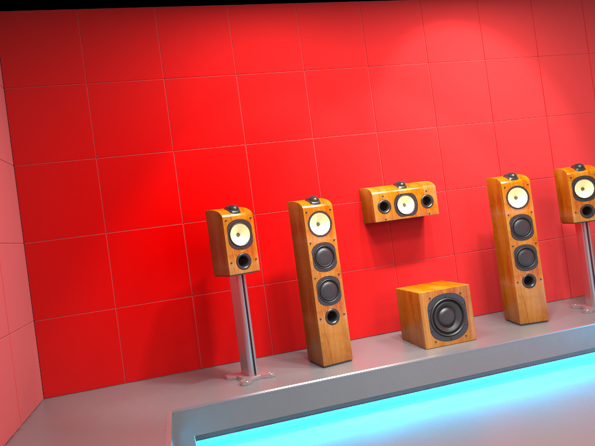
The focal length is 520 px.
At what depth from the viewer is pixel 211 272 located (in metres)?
3.55

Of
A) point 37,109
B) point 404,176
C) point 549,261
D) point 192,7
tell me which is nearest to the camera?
point 37,109

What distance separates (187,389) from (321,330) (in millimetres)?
865

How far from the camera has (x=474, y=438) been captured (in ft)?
8.15

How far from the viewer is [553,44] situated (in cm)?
427

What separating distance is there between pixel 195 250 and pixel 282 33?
1.68m

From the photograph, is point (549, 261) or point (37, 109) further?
point (549, 261)

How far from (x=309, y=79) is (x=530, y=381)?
2501 millimetres

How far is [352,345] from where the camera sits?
3.59 metres

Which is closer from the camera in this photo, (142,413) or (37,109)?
(142,413)

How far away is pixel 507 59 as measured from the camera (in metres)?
4.16

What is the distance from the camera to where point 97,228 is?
3.39 m

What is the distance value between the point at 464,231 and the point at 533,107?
3.94 ft

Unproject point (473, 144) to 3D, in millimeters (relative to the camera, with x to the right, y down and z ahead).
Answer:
(1386, -616, 4062)

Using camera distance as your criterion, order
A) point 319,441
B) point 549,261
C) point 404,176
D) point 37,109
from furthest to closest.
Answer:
point 549,261, point 404,176, point 37,109, point 319,441

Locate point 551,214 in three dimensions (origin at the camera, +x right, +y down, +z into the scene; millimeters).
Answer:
(2068, -69, 4202)

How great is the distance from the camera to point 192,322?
351 cm

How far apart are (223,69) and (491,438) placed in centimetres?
281

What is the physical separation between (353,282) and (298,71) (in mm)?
1596

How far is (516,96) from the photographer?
4.17 meters

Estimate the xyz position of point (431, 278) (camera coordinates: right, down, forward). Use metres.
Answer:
(1.02, 0.42, 3.93)

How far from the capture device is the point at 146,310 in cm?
344

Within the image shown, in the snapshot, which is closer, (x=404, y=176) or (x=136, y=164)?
(x=136, y=164)
